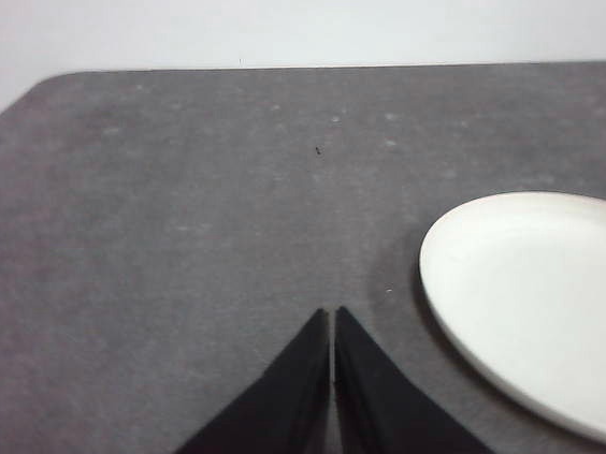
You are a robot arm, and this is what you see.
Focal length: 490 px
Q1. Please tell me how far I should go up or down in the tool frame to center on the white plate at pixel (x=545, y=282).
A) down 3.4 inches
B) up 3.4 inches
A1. A) down 3.4 inches

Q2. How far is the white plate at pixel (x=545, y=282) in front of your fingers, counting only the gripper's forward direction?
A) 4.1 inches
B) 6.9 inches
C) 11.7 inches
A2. B) 6.9 inches

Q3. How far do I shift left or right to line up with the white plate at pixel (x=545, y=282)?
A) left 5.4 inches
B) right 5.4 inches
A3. B) right 5.4 inches

